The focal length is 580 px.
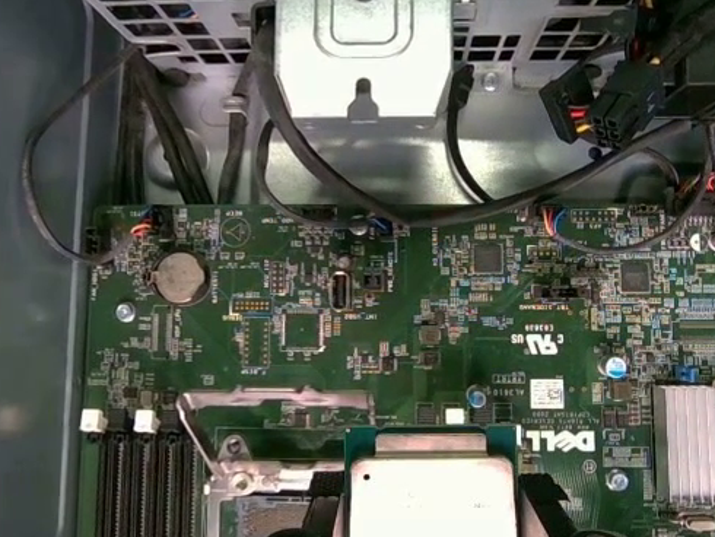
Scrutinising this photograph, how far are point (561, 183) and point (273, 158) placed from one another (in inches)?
4.74

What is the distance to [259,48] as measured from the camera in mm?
169

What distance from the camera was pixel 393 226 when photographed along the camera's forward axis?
23.1 centimetres

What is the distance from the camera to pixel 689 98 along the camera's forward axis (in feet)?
0.54

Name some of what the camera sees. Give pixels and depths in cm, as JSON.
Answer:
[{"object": "cpu cover", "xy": [259, 397], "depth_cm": 23.2}]

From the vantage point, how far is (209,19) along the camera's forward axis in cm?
20.9

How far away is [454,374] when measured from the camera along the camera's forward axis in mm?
226

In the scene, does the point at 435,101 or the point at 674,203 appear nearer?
the point at 435,101

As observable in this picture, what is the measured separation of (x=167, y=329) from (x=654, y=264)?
0.20 meters

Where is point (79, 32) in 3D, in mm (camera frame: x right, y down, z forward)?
(-112, -95, 234)

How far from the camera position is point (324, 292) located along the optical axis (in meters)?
0.23

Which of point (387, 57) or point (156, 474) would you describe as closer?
point (387, 57)

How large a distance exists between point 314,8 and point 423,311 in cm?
12.1

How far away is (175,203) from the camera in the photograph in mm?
256

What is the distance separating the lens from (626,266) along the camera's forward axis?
0.22 meters

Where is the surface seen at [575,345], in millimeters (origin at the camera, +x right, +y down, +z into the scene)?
(85, 30, 223)

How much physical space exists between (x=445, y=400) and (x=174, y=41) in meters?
0.18
